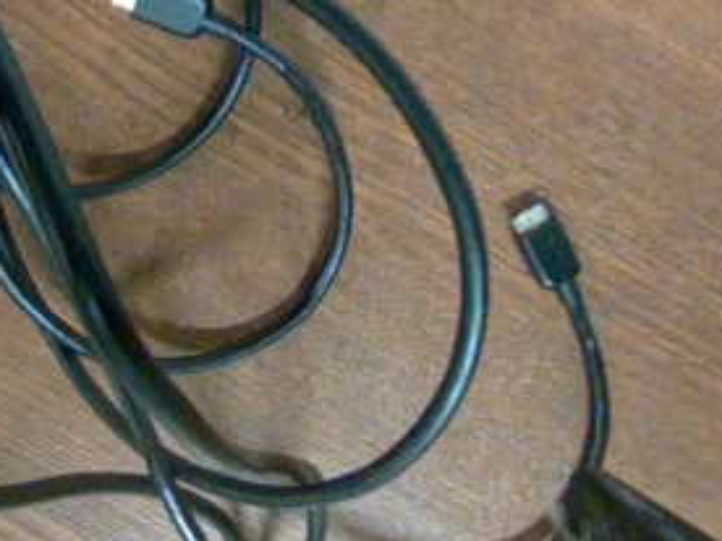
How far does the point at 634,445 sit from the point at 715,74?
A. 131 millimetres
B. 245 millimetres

A

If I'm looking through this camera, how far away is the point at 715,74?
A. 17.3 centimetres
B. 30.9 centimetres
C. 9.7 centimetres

B

